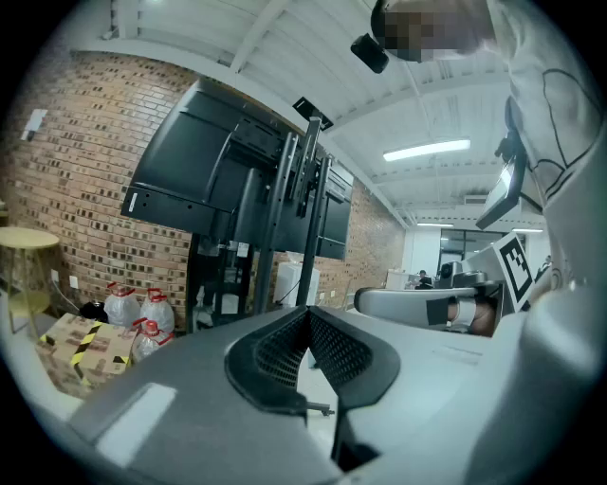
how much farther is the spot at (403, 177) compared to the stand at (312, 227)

1.51 metres

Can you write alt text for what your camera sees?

A fisheye view past a dark gripper toward the back of a large screen on a stand, with a brick wall behind it.

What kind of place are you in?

An indoor workspace with a brick wall

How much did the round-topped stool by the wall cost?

I can't tell the stool's price from a photo.

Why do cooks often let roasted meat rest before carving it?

Resting helps the meat hold on to more of its juices when it is cut.

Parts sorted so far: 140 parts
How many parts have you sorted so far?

140 parts

